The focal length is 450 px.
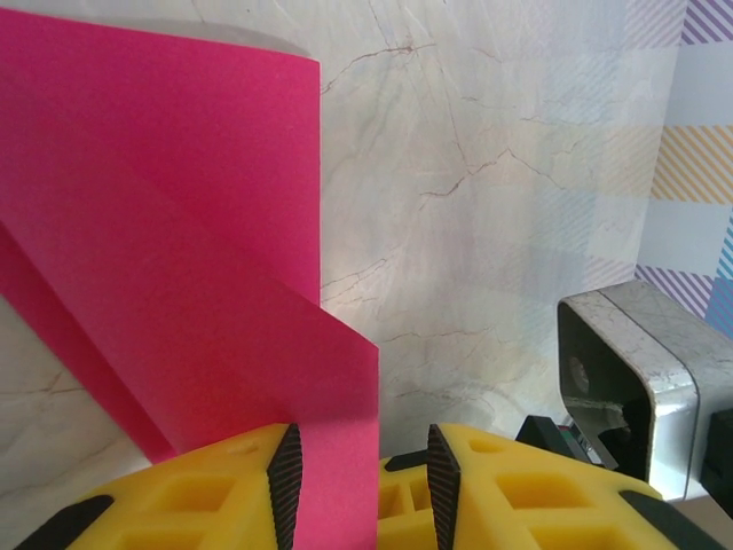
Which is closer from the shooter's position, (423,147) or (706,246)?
(423,147)

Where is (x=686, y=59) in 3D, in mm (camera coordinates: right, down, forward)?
(363, -242, 495)

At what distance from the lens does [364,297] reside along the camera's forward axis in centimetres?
13.9

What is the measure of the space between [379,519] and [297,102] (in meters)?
0.124

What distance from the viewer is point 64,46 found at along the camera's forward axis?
0.067 m

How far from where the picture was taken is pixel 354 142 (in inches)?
4.78

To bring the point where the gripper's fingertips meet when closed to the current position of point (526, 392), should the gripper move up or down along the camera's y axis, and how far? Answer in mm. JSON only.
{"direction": "down", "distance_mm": 41}

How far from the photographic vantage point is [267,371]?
0.090 m

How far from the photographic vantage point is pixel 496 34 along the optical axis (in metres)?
0.168

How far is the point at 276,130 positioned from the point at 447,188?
83mm

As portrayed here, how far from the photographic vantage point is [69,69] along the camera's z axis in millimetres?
67

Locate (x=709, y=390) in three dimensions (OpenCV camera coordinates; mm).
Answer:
(70, 23, 89)

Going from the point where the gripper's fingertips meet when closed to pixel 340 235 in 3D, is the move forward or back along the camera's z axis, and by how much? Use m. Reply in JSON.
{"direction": "forward", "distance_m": 0.032}

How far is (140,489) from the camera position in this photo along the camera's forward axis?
0.211 feet

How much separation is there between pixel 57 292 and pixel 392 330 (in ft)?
0.339

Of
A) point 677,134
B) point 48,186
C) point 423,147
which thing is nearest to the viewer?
point 48,186

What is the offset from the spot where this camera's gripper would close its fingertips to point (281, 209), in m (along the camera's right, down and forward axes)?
(-0.019, -0.051, 0.010)

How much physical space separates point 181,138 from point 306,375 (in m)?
0.051

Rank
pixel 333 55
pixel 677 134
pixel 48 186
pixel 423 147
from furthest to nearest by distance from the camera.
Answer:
1. pixel 677 134
2. pixel 423 147
3. pixel 333 55
4. pixel 48 186

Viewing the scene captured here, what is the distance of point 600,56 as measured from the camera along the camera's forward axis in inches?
10.53

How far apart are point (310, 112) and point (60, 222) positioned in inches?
2.24

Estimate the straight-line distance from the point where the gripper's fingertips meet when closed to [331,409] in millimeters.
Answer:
10

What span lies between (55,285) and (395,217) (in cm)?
9.6

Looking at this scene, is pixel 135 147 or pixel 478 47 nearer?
pixel 135 147

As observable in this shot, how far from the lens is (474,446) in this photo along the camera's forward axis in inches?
3.09

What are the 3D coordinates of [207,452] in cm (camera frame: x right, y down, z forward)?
(-2.6, 3.0, 7.6)

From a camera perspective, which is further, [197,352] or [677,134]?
[677,134]
